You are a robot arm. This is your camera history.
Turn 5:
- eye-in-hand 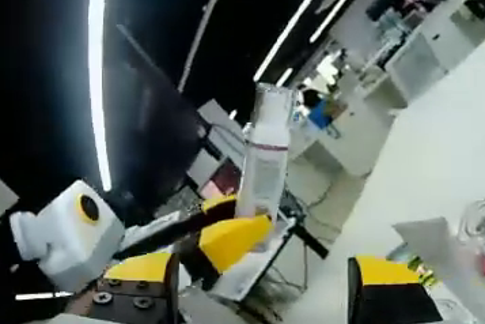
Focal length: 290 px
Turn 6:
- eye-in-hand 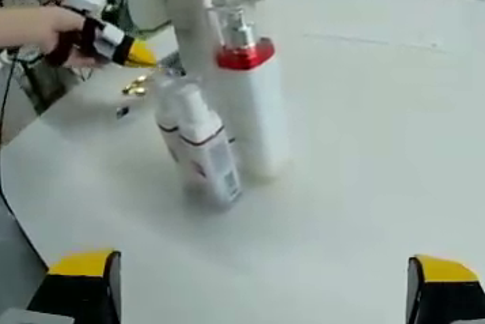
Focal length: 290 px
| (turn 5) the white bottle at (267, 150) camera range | 18.7 centimetres |
